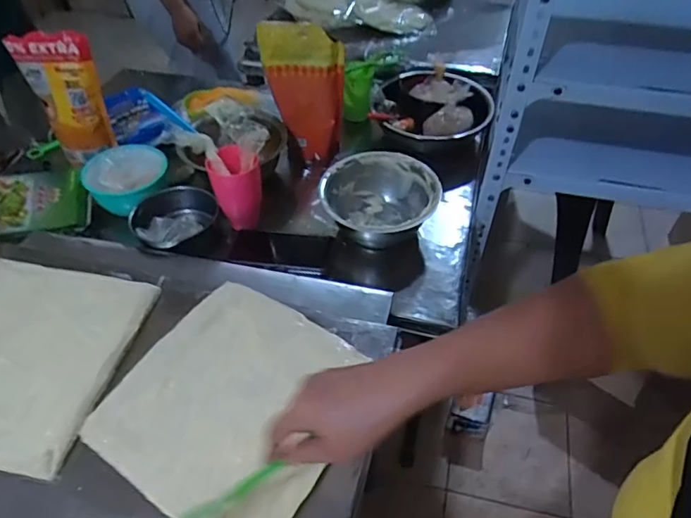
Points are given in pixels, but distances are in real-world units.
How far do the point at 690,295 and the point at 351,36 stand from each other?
111.2 cm

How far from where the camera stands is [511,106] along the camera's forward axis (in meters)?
0.746

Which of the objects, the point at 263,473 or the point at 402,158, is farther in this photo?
the point at 402,158

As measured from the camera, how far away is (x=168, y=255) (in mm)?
797

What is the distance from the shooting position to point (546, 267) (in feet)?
5.750

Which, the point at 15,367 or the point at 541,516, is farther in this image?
the point at 541,516

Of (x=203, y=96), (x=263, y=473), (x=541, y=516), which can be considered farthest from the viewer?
(x=541, y=516)

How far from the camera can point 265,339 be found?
625 millimetres

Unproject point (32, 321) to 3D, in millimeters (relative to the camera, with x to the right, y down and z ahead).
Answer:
(-388, 77, 648)

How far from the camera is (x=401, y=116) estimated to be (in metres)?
1.023

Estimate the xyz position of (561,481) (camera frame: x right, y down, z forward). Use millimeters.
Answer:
(548, 565, 1272)

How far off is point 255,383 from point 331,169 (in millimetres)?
405

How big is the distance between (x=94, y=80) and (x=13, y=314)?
16.53 inches

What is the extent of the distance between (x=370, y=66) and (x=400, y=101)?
12.6 cm

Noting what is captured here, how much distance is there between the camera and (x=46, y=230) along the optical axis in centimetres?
87.2

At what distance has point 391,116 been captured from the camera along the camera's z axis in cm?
100.9

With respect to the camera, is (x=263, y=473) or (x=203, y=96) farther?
(x=203, y=96)

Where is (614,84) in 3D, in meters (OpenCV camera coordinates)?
(0.392, -0.255, 0.726)

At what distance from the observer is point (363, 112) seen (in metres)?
1.070

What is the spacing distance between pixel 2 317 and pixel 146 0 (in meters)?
1.119

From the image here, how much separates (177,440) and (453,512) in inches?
37.15

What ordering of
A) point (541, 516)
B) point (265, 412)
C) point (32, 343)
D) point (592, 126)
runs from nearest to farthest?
point (265, 412), point (32, 343), point (592, 126), point (541, 516)

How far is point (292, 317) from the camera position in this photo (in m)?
0.648
